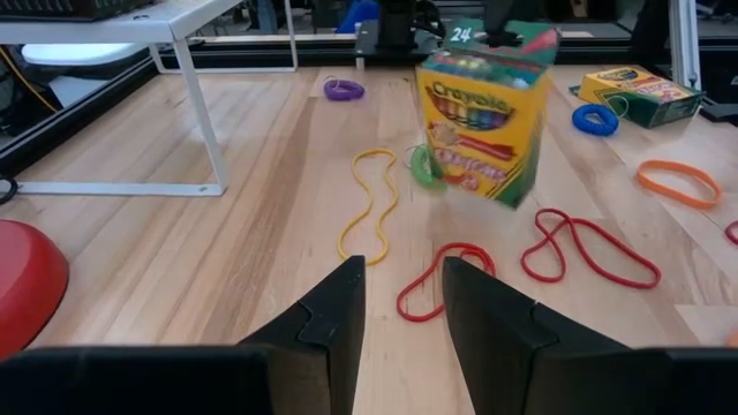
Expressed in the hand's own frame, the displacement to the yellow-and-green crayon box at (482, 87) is two inches right, two inches up and five inches forward.
